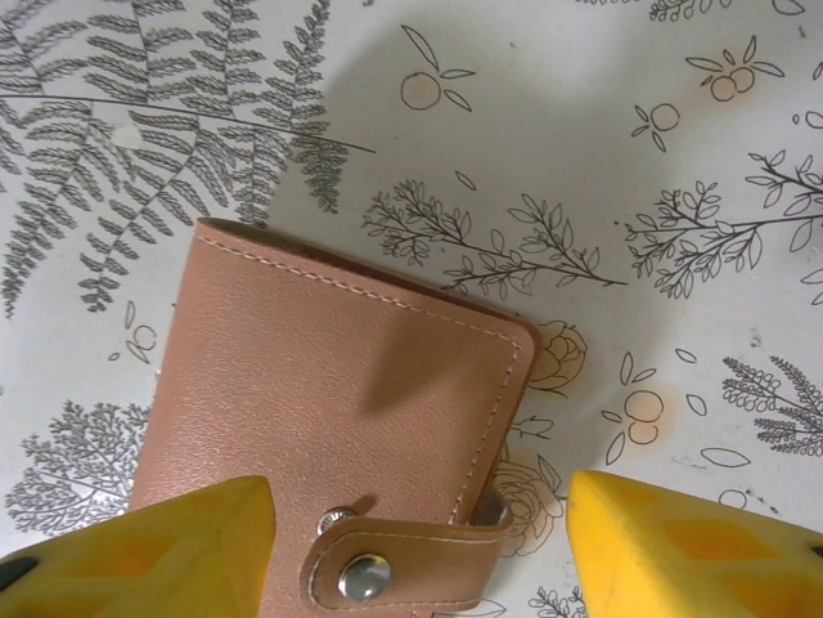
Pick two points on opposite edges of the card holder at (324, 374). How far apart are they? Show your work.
True size ≈ 7.1 cm
Edge pixels: (155, 398), (490, 476)
Size in pixels = √((490 - 155)² + (476 - 398)²) = 344 px
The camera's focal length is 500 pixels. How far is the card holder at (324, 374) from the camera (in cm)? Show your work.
Distance = focal length · true size / size in pixels = 500 · 7.1 / 344 = 10.3 cm
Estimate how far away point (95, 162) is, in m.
0.12
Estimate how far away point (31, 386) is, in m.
0.13
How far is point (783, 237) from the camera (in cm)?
10.8
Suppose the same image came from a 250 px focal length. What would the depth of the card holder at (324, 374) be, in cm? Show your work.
Distance = focal length · true size / size in pixels = 250 · 7.1 / 344 = 5.2 cm
